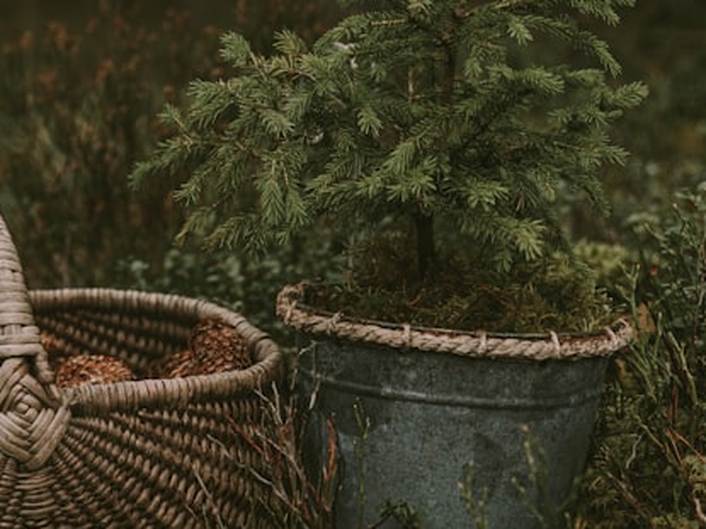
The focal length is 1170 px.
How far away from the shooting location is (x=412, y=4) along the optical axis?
240 cm

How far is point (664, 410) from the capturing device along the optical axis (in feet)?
9.05

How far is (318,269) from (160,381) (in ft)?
3.87

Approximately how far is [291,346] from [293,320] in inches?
31.0

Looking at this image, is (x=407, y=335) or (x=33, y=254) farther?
(x=33, y=254)

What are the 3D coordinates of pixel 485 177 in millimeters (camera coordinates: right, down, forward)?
(276, -184, 2545)

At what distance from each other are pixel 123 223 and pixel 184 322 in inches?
42.3

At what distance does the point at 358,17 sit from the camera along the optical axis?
2.53 metres

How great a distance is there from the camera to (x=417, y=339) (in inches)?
93.5

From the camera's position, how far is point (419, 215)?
2.65 metres

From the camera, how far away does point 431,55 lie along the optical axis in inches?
100

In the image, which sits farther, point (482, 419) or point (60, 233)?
point (60, 233)

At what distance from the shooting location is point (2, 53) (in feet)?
14.1

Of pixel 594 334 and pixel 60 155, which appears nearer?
pixel 594 334

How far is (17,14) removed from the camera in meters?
22.0

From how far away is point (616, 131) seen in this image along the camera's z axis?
558 cm

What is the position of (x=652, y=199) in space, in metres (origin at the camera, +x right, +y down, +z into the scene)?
(1.06, -0.23, 4.38)

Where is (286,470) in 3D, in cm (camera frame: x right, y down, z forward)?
(-15, 46, 262)

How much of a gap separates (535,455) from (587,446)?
0.25 metres

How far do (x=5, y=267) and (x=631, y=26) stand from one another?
5567mm

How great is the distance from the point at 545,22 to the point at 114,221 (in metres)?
2.05
